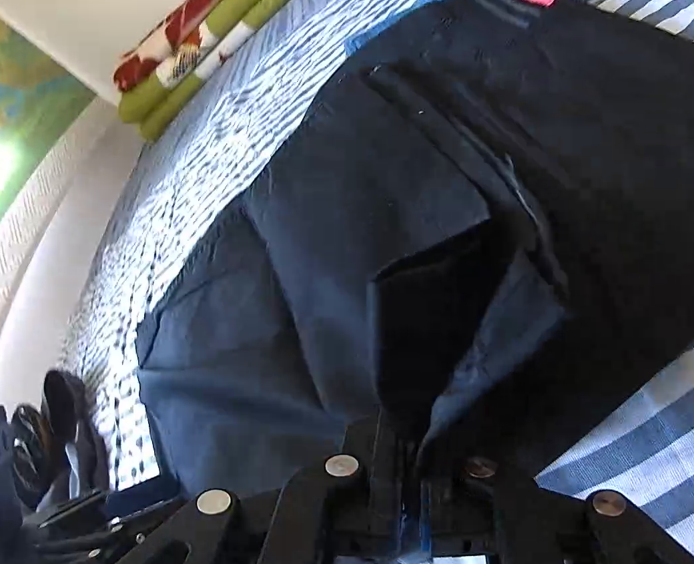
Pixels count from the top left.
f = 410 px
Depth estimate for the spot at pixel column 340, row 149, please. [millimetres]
193 millimetres
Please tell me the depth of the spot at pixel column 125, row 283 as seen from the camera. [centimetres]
58.5 centimetres
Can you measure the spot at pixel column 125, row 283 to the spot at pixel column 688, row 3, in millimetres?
717 millimetres
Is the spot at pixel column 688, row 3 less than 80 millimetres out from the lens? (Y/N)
N
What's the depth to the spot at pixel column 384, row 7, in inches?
14.7 inches
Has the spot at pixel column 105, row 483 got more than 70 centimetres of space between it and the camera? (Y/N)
N
